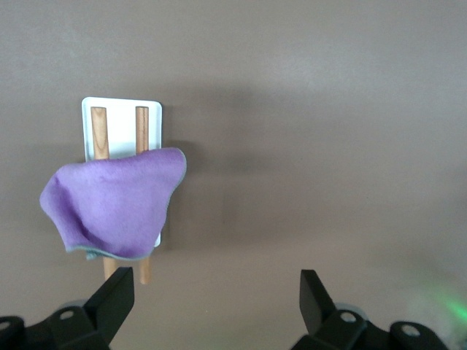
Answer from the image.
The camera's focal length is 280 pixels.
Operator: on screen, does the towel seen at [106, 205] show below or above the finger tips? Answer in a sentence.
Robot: In the photo, the towel seen at [106, 205] is above the finger tips.
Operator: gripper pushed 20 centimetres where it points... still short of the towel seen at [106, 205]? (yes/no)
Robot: no
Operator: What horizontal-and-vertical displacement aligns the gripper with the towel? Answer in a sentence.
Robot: You'd go 13.2 centimetres left and 1.9 centimetres up.
